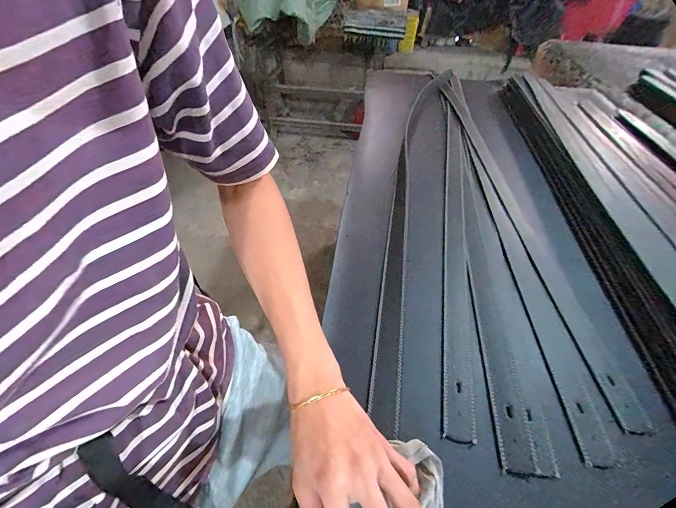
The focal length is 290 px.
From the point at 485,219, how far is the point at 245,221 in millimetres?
422

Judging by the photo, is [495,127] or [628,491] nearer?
[628,491]

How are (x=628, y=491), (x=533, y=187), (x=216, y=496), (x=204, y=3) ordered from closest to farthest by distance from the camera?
(x=204, y=3), (x=628, y=491), (x=216, y=496), (x=533, y=187)

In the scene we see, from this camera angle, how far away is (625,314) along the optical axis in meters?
0.383

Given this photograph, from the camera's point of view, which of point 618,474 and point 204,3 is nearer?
point 204,3

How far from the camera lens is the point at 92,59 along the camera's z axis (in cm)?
16.4

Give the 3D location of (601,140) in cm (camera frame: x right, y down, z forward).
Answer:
(62.0, -26.6, 69.1)

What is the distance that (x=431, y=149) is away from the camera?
2.480 ft

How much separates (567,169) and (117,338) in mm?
781

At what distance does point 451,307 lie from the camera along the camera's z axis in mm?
397

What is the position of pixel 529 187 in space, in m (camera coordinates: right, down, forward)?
(0.408, -0.141, 0.626)

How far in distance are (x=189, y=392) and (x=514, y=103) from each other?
112.0cm

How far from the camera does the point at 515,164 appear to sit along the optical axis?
68.5 cm

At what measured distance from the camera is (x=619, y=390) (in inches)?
12.75

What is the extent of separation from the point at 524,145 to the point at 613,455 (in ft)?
2.175

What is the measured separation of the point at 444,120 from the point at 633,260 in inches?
23.05

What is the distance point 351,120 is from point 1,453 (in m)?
2.631

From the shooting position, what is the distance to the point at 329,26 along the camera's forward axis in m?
1.961

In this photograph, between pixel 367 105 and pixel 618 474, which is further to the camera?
pixel 367 105

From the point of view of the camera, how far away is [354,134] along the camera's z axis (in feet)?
7.938

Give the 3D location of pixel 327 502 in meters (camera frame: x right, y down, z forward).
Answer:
(-0.008, 0.182, 0.216)

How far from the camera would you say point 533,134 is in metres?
0.737

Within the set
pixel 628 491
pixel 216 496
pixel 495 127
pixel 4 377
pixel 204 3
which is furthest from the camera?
pixel 495 127
